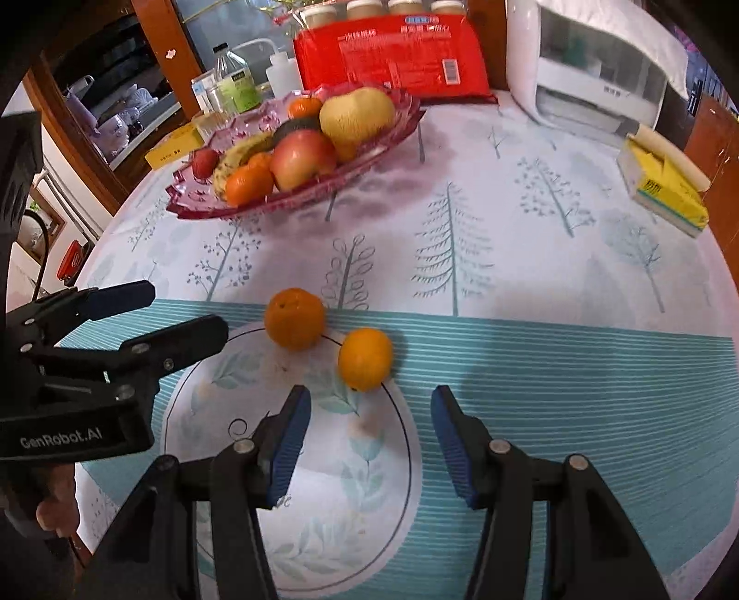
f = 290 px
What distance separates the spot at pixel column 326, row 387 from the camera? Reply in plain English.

The spot at pixel column 326, row 387 appears at a camera distance of 17.5cm.

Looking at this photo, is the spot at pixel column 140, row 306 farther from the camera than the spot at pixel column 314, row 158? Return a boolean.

false

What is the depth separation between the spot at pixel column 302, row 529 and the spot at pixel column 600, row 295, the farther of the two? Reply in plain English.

The front-to-back separation from the spot at pixel column 302, row 529 back to the spot at pixel column 600, row 295 is 3.5cm.

